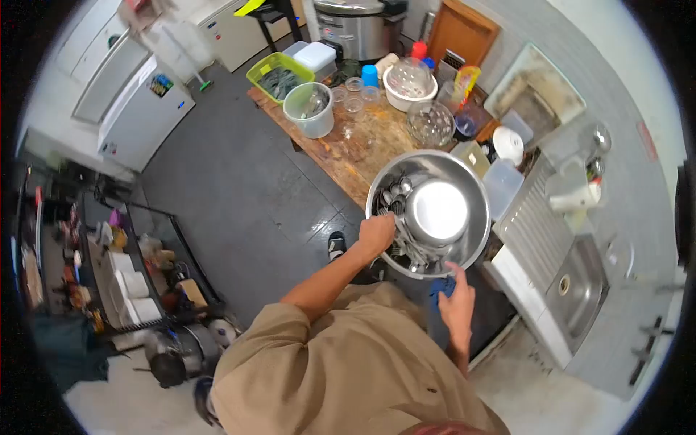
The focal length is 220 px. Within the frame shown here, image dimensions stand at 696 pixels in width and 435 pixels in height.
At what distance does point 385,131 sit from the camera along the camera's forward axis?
0.813m

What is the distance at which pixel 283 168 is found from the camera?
161.8 cm

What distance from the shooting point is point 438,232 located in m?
0.619

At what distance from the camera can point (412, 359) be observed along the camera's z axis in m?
0.269

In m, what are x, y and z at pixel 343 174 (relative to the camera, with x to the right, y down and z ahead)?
(-0.033, -0.150, 0.796)

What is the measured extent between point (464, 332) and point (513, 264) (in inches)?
17.66

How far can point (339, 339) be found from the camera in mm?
259

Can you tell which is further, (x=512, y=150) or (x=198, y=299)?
(x=198, y=299)

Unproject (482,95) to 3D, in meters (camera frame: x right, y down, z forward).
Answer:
(0.572, -0.531, 0.754)

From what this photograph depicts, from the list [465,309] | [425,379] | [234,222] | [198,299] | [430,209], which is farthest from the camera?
[234,222]

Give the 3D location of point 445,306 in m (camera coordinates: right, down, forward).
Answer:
(0.203, 0.199, 0.430)

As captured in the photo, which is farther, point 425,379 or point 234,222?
point 234,222

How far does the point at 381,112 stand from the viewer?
2.673ft

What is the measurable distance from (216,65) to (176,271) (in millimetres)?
2370

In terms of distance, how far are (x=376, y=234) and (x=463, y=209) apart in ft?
0.957

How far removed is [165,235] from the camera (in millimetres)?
1454

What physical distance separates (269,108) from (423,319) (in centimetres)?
99.6

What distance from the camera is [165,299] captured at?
924 mm

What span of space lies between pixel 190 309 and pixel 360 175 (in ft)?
4.335

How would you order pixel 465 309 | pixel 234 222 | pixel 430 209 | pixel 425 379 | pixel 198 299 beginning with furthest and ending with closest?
pixel 234 222, pixel 198 299, pixel 430 209, pixel 465 309, pixel 425 379

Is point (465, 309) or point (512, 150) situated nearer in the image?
point (465, 309)

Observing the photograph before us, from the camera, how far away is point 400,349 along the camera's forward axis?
292 millimetres

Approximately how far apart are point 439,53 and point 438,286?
890mm
